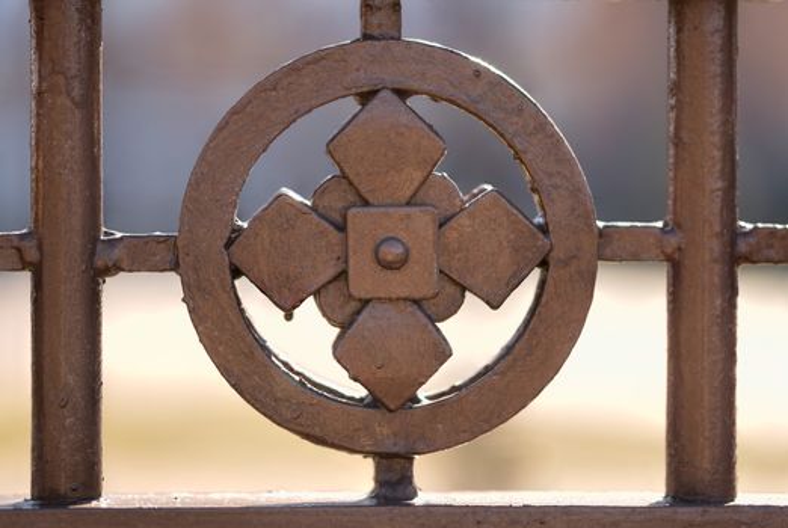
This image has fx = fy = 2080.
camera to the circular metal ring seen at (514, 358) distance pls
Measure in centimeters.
65.2 centimeters.
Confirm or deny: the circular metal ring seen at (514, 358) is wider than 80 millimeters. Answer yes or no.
Yes.
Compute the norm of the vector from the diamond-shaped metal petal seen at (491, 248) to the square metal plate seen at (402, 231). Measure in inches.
1.1 inches.
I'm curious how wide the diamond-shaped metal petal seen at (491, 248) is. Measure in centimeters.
3.4 centimeters.
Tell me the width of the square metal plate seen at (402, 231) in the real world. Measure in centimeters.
2.9 centimeters.
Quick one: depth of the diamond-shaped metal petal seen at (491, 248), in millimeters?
654 millimeters.
